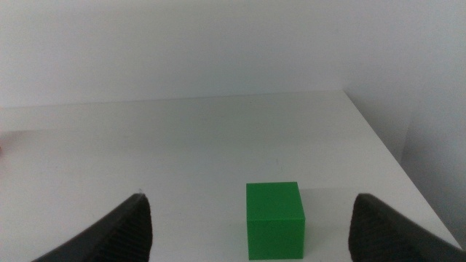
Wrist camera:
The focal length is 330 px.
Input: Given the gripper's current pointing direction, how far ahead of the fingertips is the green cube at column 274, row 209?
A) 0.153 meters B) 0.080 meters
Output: A
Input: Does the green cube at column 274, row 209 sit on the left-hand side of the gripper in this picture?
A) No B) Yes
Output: A
